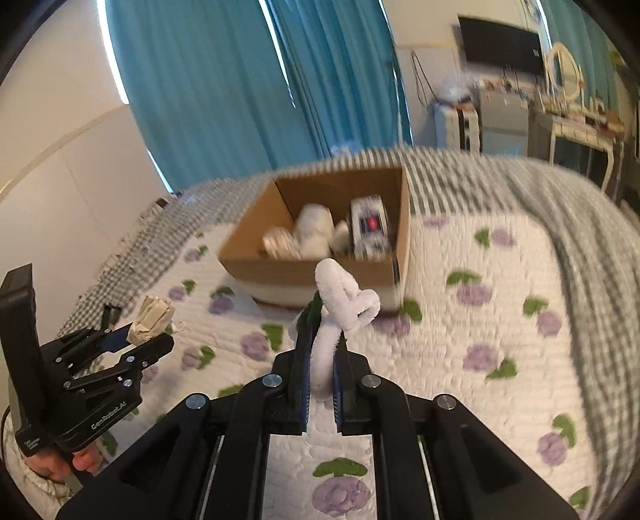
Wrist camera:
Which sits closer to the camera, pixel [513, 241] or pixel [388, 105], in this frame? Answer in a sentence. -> Of pixel [513, 241] and pixel [388, 105], the one in front from the camera's view is pixel [513, 241].
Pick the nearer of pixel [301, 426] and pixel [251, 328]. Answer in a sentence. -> Comparing pixel [301, 426] with pixel [251, 328], the nearer to the camera is pixel [301, 426].
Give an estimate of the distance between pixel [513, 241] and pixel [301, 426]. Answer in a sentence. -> As the crow flies, pixel [513, 241] to pixel [301, 426] is 15.4 in.
